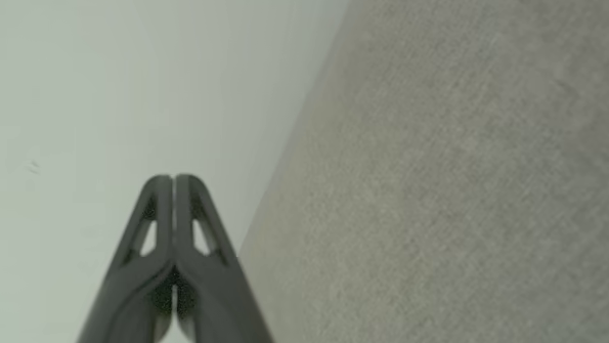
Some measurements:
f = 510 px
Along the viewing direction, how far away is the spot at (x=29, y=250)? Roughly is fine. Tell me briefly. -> 666 millimetres from the camera.
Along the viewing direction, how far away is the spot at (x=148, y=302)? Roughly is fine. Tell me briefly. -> 75 millimetres from the camera.
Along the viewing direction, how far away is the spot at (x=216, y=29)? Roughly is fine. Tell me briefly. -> 558 millimetres from the camera.
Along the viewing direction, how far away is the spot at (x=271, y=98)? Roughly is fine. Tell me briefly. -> 619 millimetres from the camera.
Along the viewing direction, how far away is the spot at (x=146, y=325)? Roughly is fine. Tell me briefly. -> 72 millimetres from the camera.
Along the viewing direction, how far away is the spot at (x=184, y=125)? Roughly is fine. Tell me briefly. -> 613 millimetres from the camera.
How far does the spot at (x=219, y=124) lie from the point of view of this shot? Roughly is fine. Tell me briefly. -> 623 millimetres or so.
